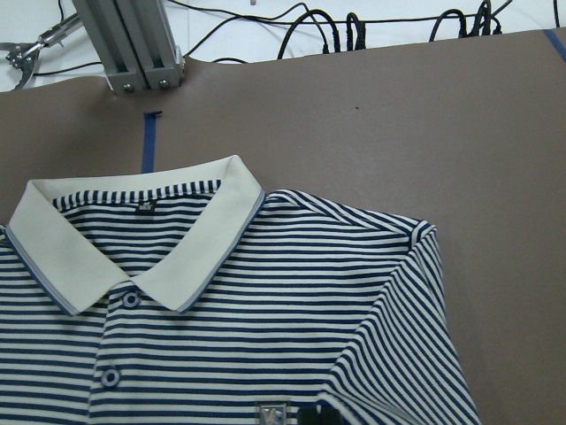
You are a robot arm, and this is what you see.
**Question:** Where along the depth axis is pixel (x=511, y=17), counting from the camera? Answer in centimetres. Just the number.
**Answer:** 58.2

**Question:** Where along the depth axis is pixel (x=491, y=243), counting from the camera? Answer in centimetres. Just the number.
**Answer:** 29.4

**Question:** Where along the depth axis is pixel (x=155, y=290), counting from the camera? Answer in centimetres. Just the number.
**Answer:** 27.2

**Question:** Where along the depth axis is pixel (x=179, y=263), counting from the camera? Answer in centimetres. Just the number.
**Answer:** 28.4

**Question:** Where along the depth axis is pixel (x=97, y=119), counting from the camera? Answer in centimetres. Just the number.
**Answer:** 36.9

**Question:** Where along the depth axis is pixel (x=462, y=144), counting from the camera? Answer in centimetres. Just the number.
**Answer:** 34.3

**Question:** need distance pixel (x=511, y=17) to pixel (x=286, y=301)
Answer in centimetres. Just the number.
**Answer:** 56.0

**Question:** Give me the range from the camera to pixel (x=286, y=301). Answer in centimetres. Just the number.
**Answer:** 27.4

